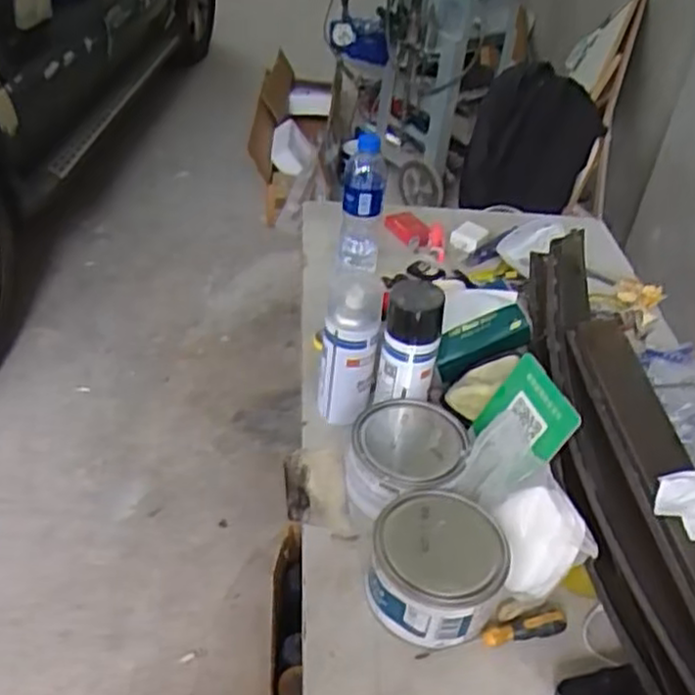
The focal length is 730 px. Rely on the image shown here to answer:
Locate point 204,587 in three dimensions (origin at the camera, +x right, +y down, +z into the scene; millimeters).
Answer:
(-296, 497, 1508)

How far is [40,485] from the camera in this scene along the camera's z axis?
1.685 m

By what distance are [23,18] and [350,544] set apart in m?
1.833

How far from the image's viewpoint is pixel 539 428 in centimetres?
80.2

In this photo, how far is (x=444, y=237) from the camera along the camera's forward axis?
4.062ft

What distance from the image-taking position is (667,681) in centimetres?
60.2

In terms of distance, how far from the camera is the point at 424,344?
2.708ft

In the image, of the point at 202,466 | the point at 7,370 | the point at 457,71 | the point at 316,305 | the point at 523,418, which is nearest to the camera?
the point at 523,418

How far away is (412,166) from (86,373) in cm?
140.1

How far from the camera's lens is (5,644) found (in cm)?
138.4

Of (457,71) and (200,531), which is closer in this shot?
(200,531)

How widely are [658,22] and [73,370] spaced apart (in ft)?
7.222

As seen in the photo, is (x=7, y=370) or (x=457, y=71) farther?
(x=457, y=71)

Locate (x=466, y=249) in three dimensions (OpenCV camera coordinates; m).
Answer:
(0.204, -0.169, 1.251)

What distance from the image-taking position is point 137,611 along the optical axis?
145.7 cm

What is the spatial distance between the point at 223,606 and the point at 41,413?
0.722 metres

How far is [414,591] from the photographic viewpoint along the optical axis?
0.670 m

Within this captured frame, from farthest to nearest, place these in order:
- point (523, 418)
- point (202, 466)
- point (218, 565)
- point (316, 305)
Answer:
point (202, 466)
point (218, 565)
point (316, 305)
point (523, 418)

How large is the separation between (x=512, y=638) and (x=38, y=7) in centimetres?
198.5

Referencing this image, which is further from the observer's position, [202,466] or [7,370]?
[7,370]

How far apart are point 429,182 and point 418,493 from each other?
2.043 meters

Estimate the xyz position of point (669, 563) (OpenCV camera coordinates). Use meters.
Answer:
(0.304, 0.204, 0.690)

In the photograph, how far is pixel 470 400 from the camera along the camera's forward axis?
896 mm
